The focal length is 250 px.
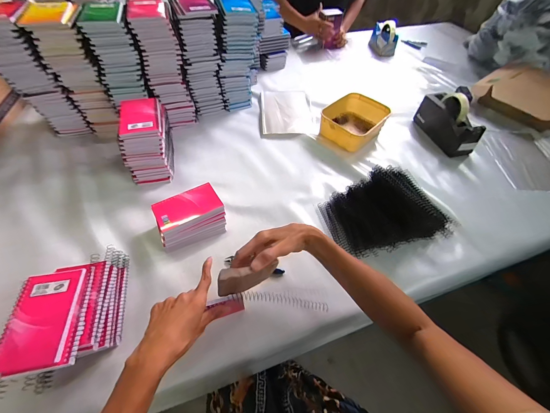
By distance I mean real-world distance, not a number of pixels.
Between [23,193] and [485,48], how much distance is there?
5.729 feet

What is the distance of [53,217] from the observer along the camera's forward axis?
1.817 feet

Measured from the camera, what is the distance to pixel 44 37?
1.785 ft

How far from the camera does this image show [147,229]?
1.831ft

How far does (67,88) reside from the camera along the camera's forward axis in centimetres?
63.9

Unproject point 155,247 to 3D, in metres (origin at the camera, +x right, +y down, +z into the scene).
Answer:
(-0.259, 0.089, 0.534)

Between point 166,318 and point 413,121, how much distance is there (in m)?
0.931

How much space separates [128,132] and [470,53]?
1.522 m

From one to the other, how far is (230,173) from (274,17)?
704mm

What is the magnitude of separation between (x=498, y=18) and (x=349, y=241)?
4.118 feet

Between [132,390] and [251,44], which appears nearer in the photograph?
[132,390]

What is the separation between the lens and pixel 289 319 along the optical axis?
45.6 cm

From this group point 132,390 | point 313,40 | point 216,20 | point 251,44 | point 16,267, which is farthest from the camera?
point 313,40

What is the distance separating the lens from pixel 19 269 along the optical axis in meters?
0.477

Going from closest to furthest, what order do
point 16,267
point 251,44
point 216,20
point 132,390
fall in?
point 132,390
point 16,267
point 216,20
point 251,44

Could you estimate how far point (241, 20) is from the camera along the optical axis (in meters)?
0.647

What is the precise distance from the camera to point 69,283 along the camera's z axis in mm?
387

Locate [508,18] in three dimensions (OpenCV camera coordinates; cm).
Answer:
(92.7, -74.6, 98.2)

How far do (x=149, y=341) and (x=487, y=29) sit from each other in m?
1.623

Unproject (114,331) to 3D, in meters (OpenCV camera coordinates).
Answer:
(-0.259, 0.201, 0.400)

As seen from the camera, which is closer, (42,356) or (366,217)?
(42,356)

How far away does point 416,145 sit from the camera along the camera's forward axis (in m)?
0.803
